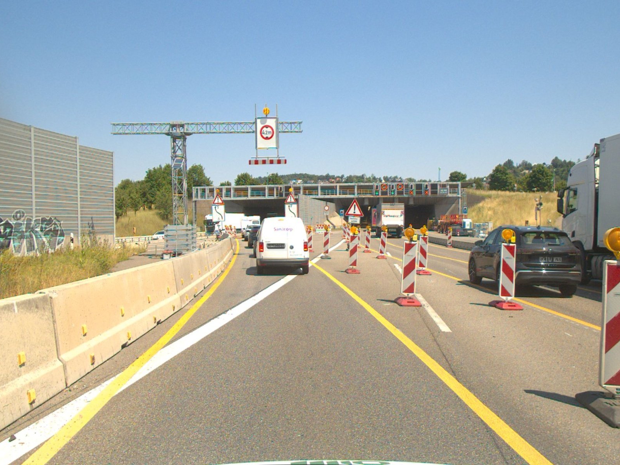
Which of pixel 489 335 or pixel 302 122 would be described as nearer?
pixel 489 335

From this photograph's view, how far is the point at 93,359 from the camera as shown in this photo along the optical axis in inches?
255

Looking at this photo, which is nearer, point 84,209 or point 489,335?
point 489,335

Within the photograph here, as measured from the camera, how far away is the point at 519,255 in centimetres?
1274

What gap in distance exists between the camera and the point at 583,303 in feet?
44.4

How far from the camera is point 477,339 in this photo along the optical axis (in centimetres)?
881

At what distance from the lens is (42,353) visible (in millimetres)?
5603

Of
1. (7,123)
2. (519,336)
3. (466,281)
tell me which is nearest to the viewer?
(519,336)

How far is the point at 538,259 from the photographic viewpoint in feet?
42.2

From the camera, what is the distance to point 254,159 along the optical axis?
33.1m

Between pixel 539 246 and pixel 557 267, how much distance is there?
4.78 ft

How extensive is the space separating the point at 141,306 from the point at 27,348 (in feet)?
12.5

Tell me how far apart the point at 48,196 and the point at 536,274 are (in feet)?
80.7

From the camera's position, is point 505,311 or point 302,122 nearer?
point 505,311

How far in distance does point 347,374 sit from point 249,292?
336 inches

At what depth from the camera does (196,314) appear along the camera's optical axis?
1132 centimetres

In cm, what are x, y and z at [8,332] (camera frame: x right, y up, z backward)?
(-242, -76, -500)

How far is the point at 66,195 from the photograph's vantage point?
105 ft

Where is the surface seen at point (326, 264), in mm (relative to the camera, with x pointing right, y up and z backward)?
(687, -1245, -25265)

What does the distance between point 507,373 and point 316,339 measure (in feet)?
9.23

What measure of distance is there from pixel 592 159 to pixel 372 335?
12.5 metres

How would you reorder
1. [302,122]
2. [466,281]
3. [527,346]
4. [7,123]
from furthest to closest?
[302,122], [7,123], [466,281], [527,346]

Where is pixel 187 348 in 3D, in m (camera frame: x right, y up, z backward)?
(-1.56, -1.42, -8.00)
